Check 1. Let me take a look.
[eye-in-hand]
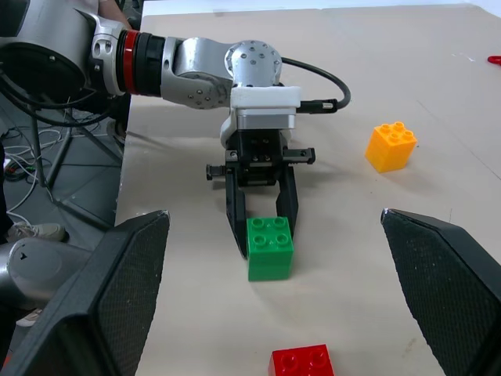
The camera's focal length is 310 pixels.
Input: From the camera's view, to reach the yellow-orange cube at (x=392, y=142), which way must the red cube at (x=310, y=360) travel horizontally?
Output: right
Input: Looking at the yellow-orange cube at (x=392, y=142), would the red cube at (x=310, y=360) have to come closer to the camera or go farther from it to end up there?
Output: farther
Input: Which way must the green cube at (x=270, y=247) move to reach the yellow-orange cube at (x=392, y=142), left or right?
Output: right
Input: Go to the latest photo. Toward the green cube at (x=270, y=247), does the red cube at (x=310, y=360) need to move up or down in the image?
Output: up
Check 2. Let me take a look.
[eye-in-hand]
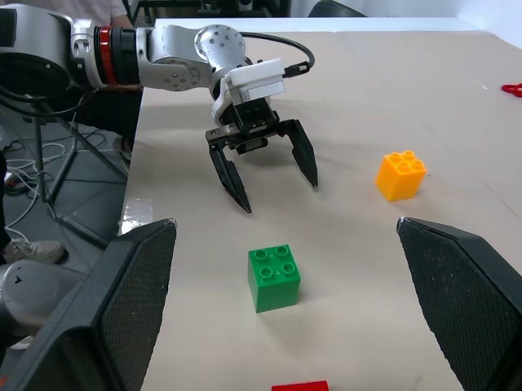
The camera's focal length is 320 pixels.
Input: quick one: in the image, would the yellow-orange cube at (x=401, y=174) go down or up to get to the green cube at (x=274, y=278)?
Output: down
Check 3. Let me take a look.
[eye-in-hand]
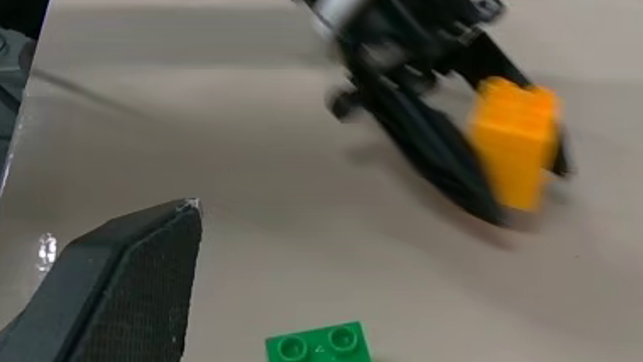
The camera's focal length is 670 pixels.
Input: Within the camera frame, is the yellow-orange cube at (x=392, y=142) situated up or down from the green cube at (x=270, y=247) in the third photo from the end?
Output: up
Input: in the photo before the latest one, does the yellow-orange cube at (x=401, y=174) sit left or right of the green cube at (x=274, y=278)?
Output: right
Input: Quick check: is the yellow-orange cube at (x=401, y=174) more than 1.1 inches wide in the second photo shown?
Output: Yes.
